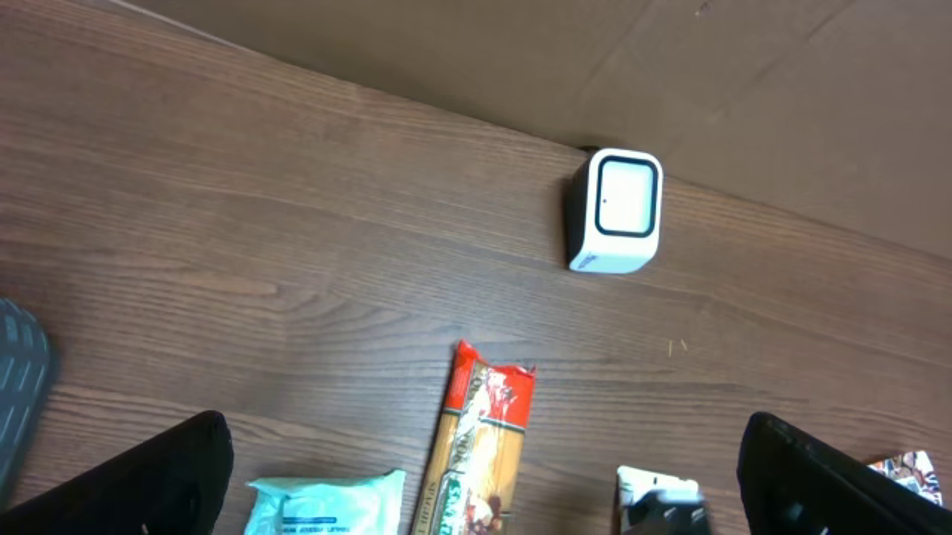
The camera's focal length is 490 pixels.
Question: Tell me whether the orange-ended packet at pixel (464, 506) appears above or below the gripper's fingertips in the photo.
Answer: In the photo, the orange-ended packet at pixel (464, 506) is below the gripper's fingertips.

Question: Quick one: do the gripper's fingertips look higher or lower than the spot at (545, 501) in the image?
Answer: The gripper's fingertips are higher in the image.

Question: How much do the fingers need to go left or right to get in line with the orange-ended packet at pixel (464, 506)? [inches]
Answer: Around 0.5 in left.

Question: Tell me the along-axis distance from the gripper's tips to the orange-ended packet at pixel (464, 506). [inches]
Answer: The orange-ended packet at pixel (464, 506): 8.7 in.

